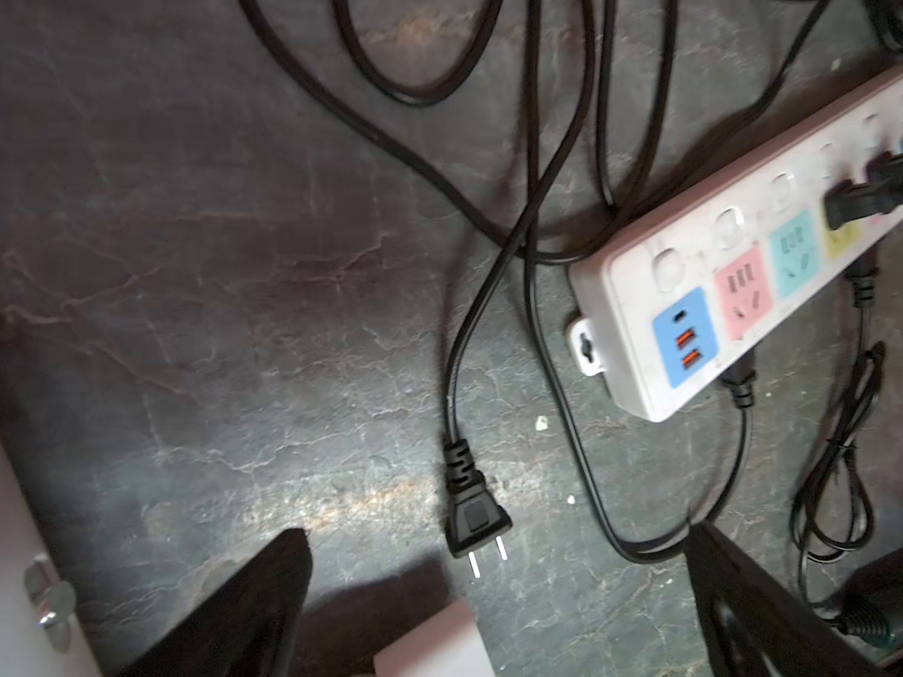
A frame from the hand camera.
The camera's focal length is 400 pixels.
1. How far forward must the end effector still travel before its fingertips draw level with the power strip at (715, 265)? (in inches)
~4.4in
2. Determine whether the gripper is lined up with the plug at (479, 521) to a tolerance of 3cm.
no
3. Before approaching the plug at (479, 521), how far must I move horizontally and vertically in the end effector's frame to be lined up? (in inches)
left 0.3in, down 2.2in
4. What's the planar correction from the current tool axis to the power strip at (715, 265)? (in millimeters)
right 101mm, up 26mm
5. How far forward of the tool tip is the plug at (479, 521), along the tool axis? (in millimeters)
~50mm
